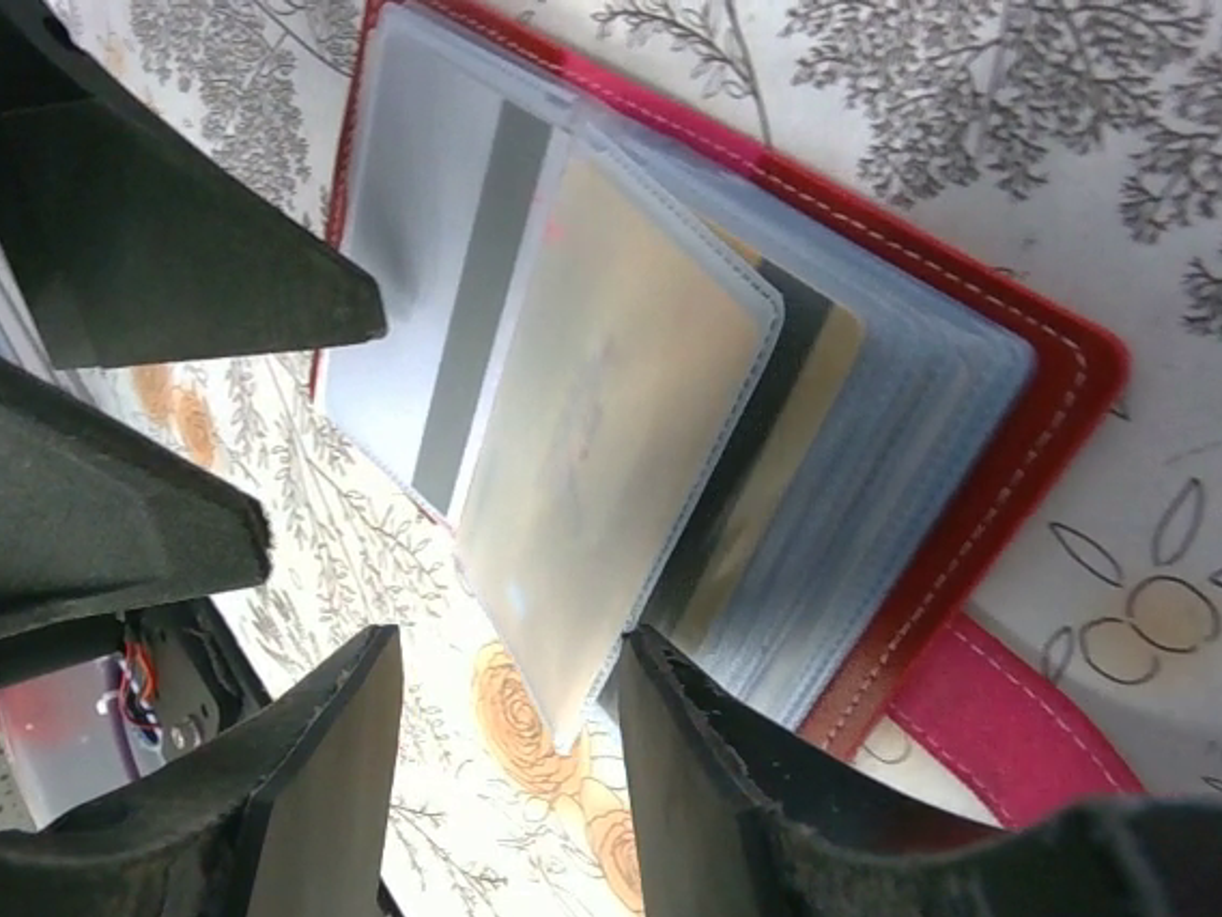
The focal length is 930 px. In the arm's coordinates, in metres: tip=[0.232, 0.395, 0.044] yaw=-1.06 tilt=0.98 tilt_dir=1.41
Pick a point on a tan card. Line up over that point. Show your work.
Tan card: at (603, 453)
Where the gripper would land: (602, 604)
Gap right in the image ≈ -0.001 m
Gap up in the image ≈ 0.027 m
Image right, in the arm's axes = (cos(yaw), sin(yaw)) = (cos(-1.06), sin(-1.06)) = (0.489, -0.872)
Image up, in the arm's axes = (-sin(yaw), cos(yaw)) = (0.872, 0.489)
Move = gap right · image right + gap up · image up = -0.001 · (0.489, -0.872) + 0.027 · (0.872, 0.489) = (0.023, 0.014) m
Target = tip + move = (0.232, 0.395) + (0.023, 0.014) = (0.255, 0.409) m
Distance to move = √(0.023² + 0.014²) = 0.027 m
Lined up to begin with (within 0.02 m)? 0.027 ≥ 0.02, so no
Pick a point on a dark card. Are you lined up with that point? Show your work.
Dark card: at (764, 420)
Where the gripper would land: (602, 604)
Gap right in the image ≈ 0.030 m
Gap up in the image ≈ 0.038 m
Image right, in the arm's axes = (cos(yaw), sin(yaw)) = (cos(-1.06), sin(-1.06)) = (0.489, -0.872)
Image up, in the arm's axes = (-sin(yaw), cos(yaw)) = (0.872, 0.489)
Move = gap right · image right + gap up · image up = 0.030 · (0.489, -0.872) + 0.038 · (0.872, 0.489) = (0.048, -0.008) m
Target = tip + move = (0.232, 0.395) + (0.048, -0.008) = (0.280, 0.387) m
Distance to move = √(0.048² + (-0.008)²) = 0.049 m
Lined up (within 0.02 m)? 0.049 ≥ 0.02, so no
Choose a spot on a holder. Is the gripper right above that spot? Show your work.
Holder: at (1055, 388)
Where the gripper would land: (602, 604)
Gap right in the image ≈ 0.062 m
Gap up in the image ≈ 0.045 m
Image right, in the arm's axes = (cos(yaw), sin(yaw)) = (cos(-1.06), sin(-1.06)) = (0.489, -0.872)
Image up, in the arm's axes = (-sin(yaw), cos(yaw)) = (0.872, 0.489)
Move = gap right · image right + gap up · image up = 0.062 · (0.489, -0.872) + 0.045 · (0.872, 0.489) = (0.070, -0.032) m
Target = tip + move = (0.232, 0.395) + (0.070, -0.032) = (0.302, 0.363) m
Distance to move = √(0.070² + (-0.032)²) = 0.077 m
Lined up (within 0.02 m)? 0.077 ≥ 0.02, so no
